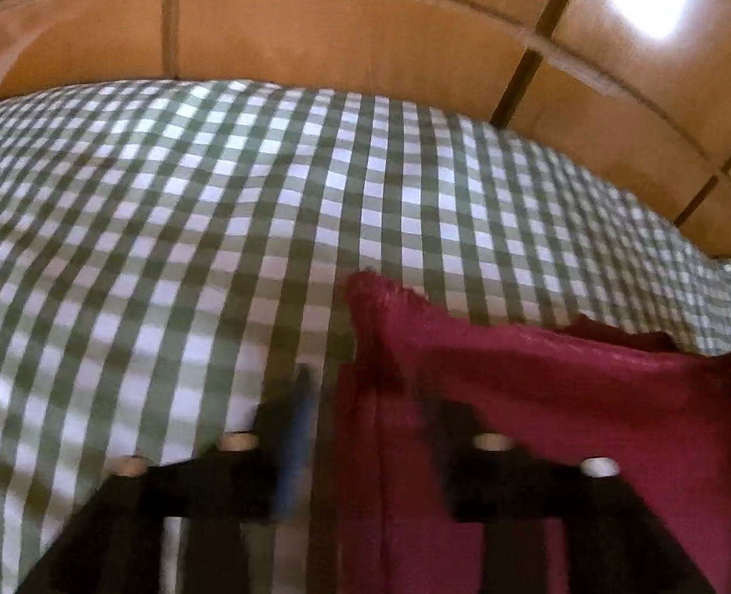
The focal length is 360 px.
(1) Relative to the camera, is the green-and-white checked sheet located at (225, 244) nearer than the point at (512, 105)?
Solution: yep
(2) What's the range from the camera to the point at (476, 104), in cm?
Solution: Roughly 35.3 centimeters from the viewpoint.
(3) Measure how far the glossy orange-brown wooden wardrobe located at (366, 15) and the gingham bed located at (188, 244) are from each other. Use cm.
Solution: 28.0 centimeters or so.
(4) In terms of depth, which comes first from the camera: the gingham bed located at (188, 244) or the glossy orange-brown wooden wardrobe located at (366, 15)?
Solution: Looks like the gingham bed.
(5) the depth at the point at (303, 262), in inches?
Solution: About 8.4 inches from the camera.
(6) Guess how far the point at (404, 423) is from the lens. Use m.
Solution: It's about 0.165 meters away.
